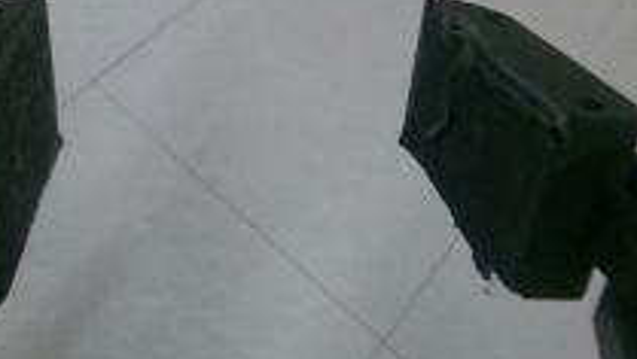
**Question:** Does the gap between the lens and the spot at (540, 287) exceed 23 centimeters?
**Answer:** no

**Question:** Taking depth into account, what's the distance between the spot at (507, 311) and the spot at (540, 287)?
**Answer:** That's roughly 7.9 centimeters.

**Question:** Looking at this photo, what's the depth of the spot at (163, 34)?
**Answer:** 17.3 centimeters.

**Question:** dist the spot at (455, 132) to the spot at (196, 138)?
**Answer:** Approximately 7.8 centimeters.

**Question:** How far back from the lens is the spot at (269, 108)?
**Answer:** 17.4 centimeters, roughly.

**Question:** how far behind the spot at (525, 260), depth-wise, is the spot at (196, 138)?
**Answer:** 7.2 centimeters, approximately.

